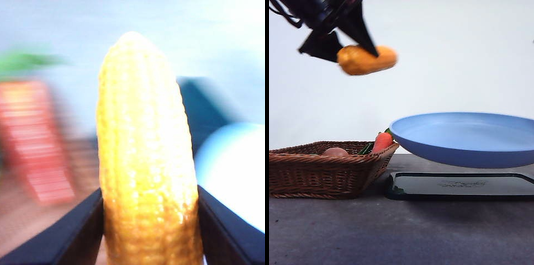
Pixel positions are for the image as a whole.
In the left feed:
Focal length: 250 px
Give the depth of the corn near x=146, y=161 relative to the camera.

Roughly 3.6 in.

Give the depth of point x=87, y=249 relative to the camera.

Roughly 3.8 in.

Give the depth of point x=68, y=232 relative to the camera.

Roughly 3.3 in.

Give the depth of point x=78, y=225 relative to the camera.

Roughly 3.5 in.

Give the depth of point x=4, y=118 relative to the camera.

Roughly 10.5 in.

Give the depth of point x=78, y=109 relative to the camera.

Roughly 14.4 in.

